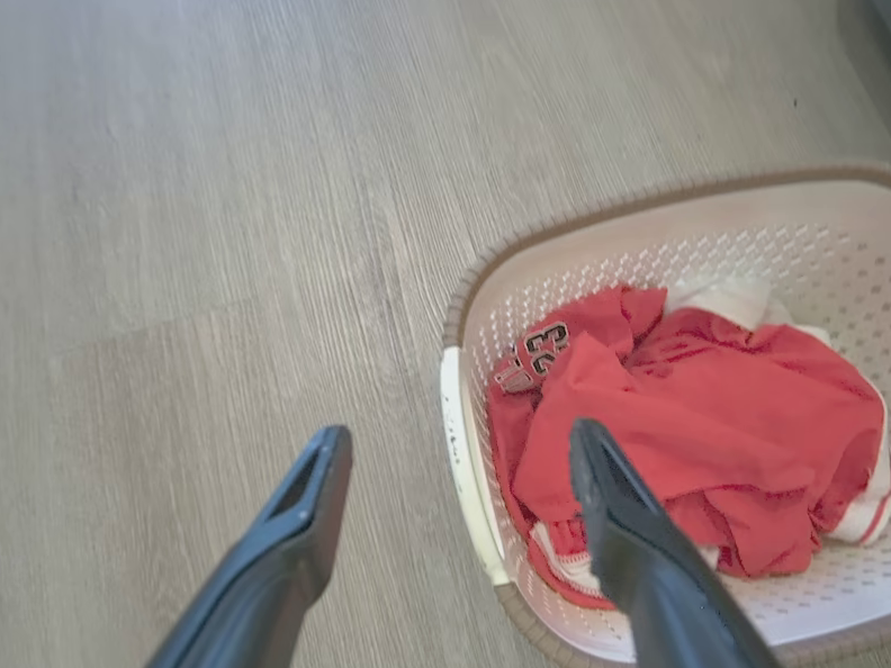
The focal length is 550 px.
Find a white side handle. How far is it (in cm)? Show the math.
Location: (452, 399)
Opposite edges: (443, 357), (493, 583)
Size in pixels = sqrt((493 - 443)^2 + (583 - 357)^2) = 231 px
Real size ≈ 10.8 cm
Distance from the camera = focal length * real size / size in pixels = 550 * 10.8 / 231 = 25.7 cm
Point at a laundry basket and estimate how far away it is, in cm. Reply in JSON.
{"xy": [863, 245], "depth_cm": 31.9}
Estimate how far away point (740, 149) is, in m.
0.468
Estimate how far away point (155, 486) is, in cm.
41.3
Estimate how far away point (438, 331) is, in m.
0.440
